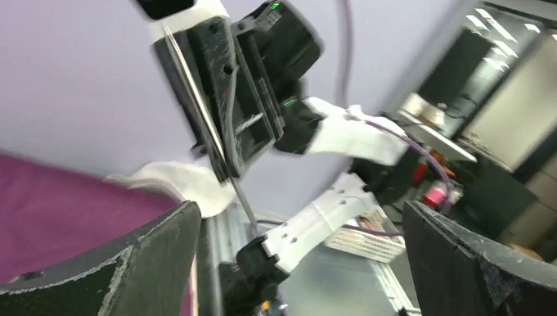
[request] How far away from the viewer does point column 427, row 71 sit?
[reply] 32.4 inches, roughly.
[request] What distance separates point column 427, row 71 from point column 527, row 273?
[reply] Around 33.1 inches, point to point.
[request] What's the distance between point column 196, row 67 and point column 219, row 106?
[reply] Around 1.5 inches, point to point.
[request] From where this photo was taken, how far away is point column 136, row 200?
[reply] That's 29.4 inches.
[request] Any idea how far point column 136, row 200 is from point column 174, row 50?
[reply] roughly 22.2 inches
